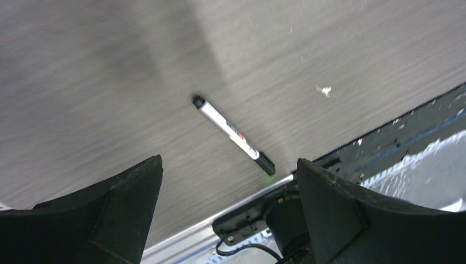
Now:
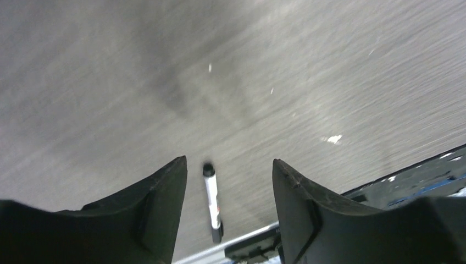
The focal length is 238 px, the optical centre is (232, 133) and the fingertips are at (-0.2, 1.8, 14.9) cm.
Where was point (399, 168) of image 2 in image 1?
[366, 130]
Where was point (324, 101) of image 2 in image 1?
[324, 49]
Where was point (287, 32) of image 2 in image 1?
out of view
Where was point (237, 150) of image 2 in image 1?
[249, 91]
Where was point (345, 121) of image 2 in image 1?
[335, 73]
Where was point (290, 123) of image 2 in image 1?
[298, 67]
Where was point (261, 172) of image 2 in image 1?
[265, 120]
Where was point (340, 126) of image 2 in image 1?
[332, 78]
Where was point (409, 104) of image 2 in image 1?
[387, 60]
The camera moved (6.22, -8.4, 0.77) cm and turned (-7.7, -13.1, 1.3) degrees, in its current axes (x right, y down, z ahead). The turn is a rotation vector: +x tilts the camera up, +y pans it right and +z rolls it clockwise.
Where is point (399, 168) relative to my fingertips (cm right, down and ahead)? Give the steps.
Same point in image 1: (366, 130)
Lens distortion: small
Corrected for the turn = (366, 130) rotated by (7.7, 13.1, -1.3) degrees = (452, 90)
Parallax in y = 90 - 168 = -78 px
Pixels from centre = 90 - 133 = -43 px
Depth = (focal length * move down - pixels from centre * move ahead) / parallax = (238 * (-8.4) - (-43) * 0.77) / (-78) = (-1999.2 - (-33.11)) / (-78) = -1966.09 / (-78) = 25.2 cm
Right of the camera ~ 17.9 cm
Down from the camera ~ 3.7 cm
Offset = (right, down, depth) - fingertips = (17.9, 3.7, 25.2) - (-0.2, 1.8, 14.9) = (18.1, 1.9, 10.3) cm
Between the fingers? no
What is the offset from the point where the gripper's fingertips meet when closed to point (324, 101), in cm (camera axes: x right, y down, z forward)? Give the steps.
Same point in image 1: (324, 49)
Lens distortion: small
Corrected for the turn = (324, 49) rotated by (7.7, 13.1, -1.3) degrees = (400, -7)
Parallax in y = -7 - 101 = -108 px
Pixels from centre = -7 - 133 = -140 px
Depth = (focal length * move down - pixels from centre * move ahead) / parallax = (238 * (-8.4) - (-140) * 0.77) / (-108) = (-1999.2 - (-107.8)) / (-108) = -1891.4 / (-108) = 17.5 cm
Right of the camera = (x - centre x) * depth / focal length = (324 - 232) * 17.5 / 238 = 6.8 cm
Down from the camera = (y - centre y) * depth / focal length = (101 - 133) * 17.5 / 238 = -2.4 cm
Offset = (right, down, depth) - fingertips = (6.8, -2.4, 17.5) - (-0.2, 1.8, 14.9) = (7.0, -4.2, 2.6) cm
Between the fingers? no
